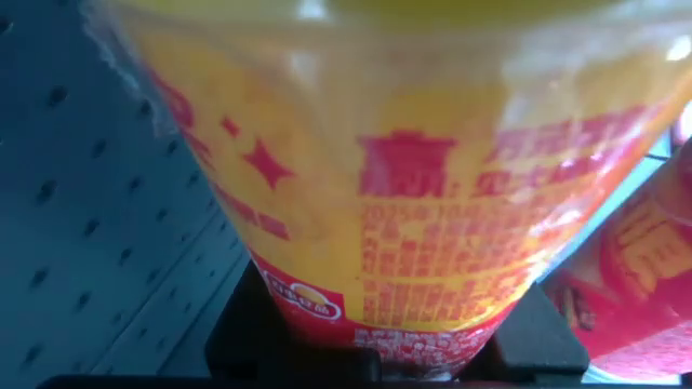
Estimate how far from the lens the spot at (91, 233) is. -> Somewhere near 0.149 m.
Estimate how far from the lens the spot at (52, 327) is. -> Somewhere near 0.148 m.
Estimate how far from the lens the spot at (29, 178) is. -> Somewhere near 0.121 m.
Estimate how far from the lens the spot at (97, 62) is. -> Somewhere near 0.128 m.
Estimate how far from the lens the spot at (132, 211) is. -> Somewhere near 0.164 m.
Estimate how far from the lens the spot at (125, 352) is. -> Somewhere near 0.189 m.
